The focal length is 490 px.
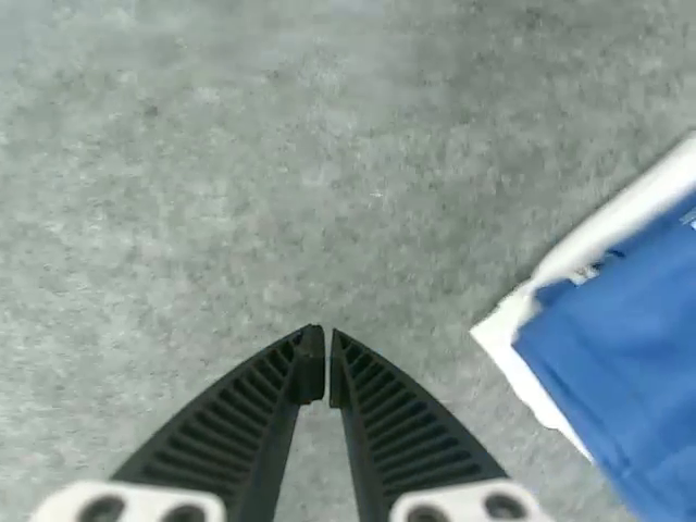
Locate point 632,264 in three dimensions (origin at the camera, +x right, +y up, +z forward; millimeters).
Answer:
(108, -1, 194)

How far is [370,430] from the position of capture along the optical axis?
95mm

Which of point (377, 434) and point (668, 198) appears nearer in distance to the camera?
point (377, 434)

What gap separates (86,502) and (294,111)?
0.542 feet

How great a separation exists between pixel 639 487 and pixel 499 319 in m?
0.095

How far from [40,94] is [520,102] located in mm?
196

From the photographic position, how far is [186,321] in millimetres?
229

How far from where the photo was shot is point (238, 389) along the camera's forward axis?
10.7cm

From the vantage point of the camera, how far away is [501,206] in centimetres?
21.8

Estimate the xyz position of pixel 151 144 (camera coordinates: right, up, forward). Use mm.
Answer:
(-86, 49, 205)

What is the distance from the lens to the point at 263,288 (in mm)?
226

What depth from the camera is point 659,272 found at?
0.638ft

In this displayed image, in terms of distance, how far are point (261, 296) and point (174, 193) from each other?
5.9 cm

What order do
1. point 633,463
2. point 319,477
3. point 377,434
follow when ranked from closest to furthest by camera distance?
1. point 377,434
2. point 633,463
3. point 319,477

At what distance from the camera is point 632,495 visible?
8.60 inches

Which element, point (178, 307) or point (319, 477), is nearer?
point (178, 307)

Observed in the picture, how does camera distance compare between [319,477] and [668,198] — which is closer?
[668,198]

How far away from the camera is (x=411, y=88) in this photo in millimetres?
202

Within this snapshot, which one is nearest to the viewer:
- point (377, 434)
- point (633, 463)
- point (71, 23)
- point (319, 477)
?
point (377, 434)

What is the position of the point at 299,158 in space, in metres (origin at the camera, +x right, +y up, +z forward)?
(-0.025, 0.044, 0.209)

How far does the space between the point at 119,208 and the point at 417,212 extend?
13.0cm

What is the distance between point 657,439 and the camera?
0.209 meters

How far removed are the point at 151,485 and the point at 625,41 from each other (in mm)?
225
